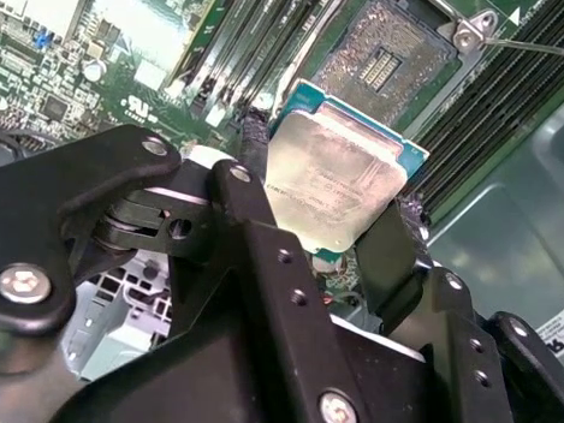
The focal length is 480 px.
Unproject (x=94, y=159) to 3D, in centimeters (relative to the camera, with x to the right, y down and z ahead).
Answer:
(-3.6, -1.0, 9.1)

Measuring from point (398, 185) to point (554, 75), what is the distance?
0.148m

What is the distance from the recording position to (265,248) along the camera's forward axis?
0.278 feet

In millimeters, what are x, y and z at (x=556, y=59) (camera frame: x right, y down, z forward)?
(134, -74, 230)

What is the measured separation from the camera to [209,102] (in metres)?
0.244

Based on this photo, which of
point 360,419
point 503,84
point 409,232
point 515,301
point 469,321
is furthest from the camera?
point 503,84

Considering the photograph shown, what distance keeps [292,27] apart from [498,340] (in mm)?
173

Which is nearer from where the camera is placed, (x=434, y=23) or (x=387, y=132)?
(x=387, y=132)

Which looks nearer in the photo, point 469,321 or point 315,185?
point 469,321

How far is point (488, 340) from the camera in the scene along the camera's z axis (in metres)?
0.097

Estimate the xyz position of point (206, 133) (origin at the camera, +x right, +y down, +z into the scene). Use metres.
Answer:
(-0.042, -0.043, 0.264)

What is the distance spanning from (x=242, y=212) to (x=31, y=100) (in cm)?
21.1

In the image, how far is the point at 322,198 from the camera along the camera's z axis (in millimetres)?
147

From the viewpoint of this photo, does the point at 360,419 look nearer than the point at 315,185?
Yes

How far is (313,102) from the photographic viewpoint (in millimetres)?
137

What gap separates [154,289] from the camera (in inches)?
12.94

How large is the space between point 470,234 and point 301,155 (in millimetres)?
162

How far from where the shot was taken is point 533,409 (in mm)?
96

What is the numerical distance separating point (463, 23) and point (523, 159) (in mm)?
82

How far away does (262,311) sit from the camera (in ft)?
0.240

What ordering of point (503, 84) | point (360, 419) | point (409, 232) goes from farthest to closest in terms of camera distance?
point (503, 84) → point (409, 232) → point (360, 419)

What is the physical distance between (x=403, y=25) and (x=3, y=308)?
21.6 centimetres

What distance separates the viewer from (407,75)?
239 millimetres
